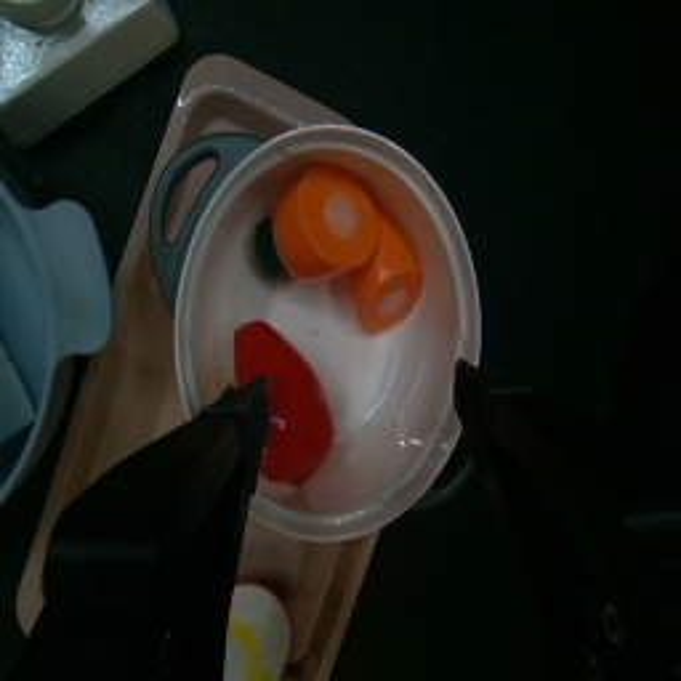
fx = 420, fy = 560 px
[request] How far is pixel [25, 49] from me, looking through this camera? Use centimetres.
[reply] About 15.4 centimetres from the camera.
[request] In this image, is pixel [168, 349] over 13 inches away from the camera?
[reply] no
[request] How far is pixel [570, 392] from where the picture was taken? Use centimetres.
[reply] Pixel [570, 392] sits about 25.3 centimetres away.
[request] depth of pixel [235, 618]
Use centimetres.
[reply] It's about 18.6 centimetres away.
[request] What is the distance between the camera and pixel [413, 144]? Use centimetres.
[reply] Roughly 22.2 centimetres from the viewpoint.
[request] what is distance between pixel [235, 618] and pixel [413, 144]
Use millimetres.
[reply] 195 millimetres or so.
